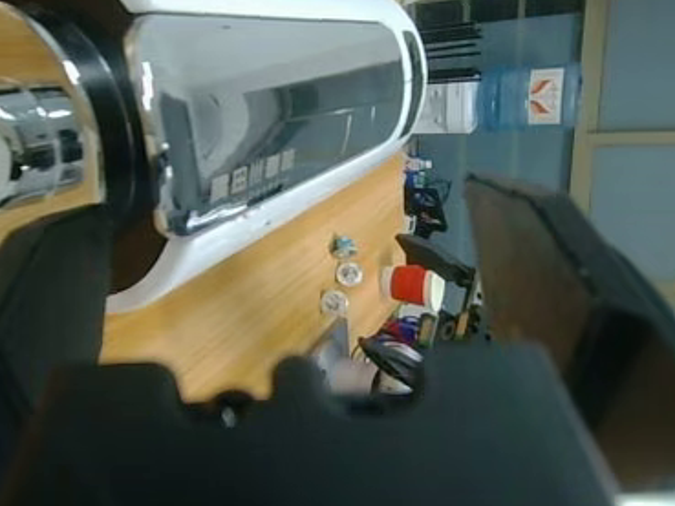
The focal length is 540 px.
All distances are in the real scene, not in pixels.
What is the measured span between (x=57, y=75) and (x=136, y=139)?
2.1 cm

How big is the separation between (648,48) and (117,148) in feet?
7.357

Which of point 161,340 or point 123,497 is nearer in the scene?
point 123,497

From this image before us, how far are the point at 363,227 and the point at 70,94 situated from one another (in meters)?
0.759

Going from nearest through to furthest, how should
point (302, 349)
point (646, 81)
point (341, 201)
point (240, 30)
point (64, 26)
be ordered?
1. point (64, 26)
2. point (240, 30)
3. point (302, 349)
4. point (341, 201)
5. point (646, 81)

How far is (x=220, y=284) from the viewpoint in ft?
1.674

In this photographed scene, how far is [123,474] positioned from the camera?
4.7 cm

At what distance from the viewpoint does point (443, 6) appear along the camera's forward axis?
7.027ft

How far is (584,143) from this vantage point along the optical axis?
2106 mm

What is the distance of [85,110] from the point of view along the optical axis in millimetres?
112

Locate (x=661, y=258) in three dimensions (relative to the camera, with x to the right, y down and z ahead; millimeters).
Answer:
(1183, 19, 2145)

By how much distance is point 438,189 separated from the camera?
7.663 ft

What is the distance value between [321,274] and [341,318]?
8.5 centimetres

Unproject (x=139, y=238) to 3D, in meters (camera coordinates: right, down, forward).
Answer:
(-0.048, -0.004, 0.128)

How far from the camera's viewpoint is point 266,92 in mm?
144

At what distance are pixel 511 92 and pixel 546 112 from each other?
0.140 m

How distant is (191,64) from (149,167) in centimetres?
2.5

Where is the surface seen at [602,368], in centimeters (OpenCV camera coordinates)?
(3.9, 1.7, 8.5)

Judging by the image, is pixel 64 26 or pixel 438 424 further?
pixel 64 26

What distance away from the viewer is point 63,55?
4.29 inches

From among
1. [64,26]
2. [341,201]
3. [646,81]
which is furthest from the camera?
[646,81]

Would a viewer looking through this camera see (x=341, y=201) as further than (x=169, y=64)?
Yes

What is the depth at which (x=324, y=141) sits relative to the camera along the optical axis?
18.0cm
